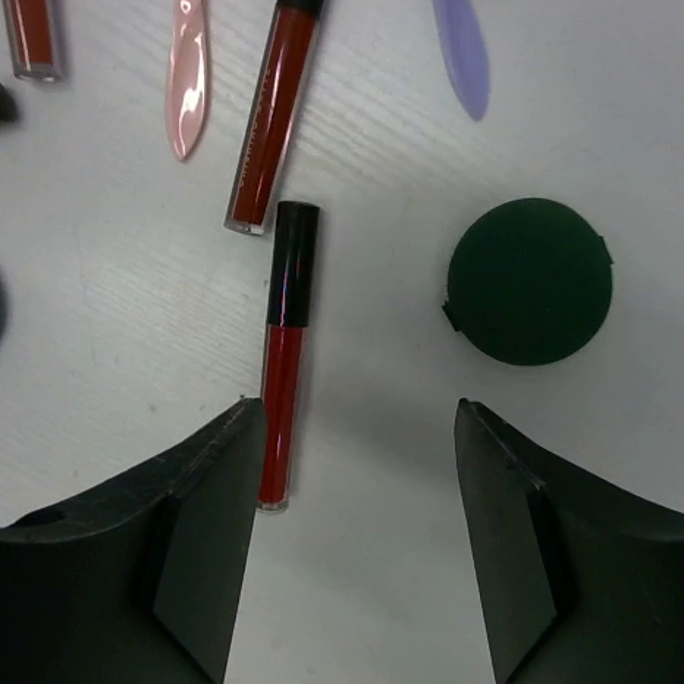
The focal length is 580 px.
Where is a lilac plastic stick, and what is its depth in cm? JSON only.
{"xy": [458, 27], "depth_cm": 17.2}
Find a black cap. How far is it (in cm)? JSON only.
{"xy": [295, 228], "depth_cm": 17.8}
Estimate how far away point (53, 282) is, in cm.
19.1
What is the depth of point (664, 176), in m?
0.179
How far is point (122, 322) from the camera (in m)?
0.193
